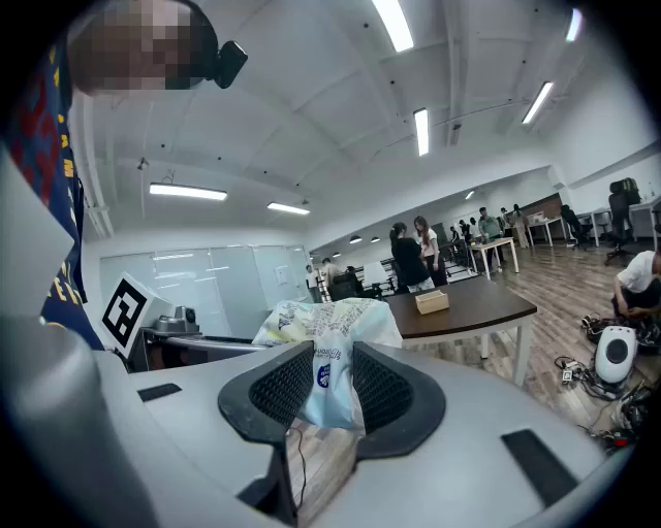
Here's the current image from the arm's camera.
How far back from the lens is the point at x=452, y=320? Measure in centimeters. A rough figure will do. 57
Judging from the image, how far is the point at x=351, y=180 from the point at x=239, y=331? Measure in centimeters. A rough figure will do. 475
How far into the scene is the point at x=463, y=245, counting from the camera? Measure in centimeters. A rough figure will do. 306
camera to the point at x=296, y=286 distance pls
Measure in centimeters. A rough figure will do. 447
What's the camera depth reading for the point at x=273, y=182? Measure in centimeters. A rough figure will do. 320
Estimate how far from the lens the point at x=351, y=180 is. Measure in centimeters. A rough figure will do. 418
